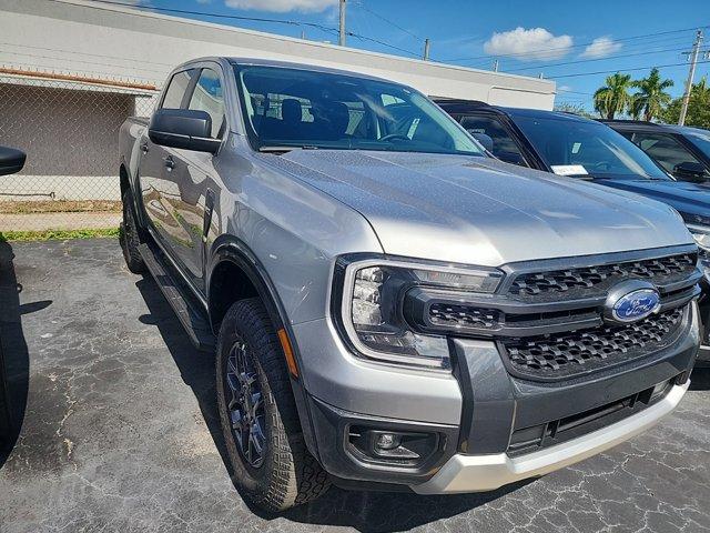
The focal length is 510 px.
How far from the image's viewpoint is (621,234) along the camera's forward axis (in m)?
1.87

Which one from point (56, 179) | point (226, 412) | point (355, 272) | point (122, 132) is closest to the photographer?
point (355, 272)

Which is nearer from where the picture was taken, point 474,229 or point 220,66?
point 474,229

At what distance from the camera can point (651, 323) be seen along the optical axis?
6.70ft

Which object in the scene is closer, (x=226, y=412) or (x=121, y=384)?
(x=226, y=412)

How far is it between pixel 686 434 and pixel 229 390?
278 centimetres

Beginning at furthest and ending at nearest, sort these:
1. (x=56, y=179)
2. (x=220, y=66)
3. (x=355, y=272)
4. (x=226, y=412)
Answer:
1. (x=56, y=179)
2. (x=220, y=66)
3. (x=226, y=412)
4. (x=355, y=272)

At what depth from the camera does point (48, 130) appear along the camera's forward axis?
10805mm

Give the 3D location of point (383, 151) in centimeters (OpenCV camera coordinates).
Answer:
(16, -63, 279)

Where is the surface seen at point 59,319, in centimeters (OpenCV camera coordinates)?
(-240, 43, 411)

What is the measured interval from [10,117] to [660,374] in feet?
40.5

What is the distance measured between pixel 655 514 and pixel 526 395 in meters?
1.42

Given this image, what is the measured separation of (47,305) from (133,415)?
2.14 meters

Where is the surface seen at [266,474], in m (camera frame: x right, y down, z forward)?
(-0.34, 0.81, 1.96)

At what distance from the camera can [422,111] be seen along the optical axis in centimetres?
349

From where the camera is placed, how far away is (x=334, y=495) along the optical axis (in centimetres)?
236

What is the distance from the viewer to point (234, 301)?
252cm

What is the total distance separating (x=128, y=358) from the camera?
3520 millimetres

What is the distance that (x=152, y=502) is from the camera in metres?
2.21

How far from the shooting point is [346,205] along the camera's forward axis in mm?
1717

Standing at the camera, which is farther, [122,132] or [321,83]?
[122,132]

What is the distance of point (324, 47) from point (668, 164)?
923 cm

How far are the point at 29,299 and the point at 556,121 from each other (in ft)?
17.5
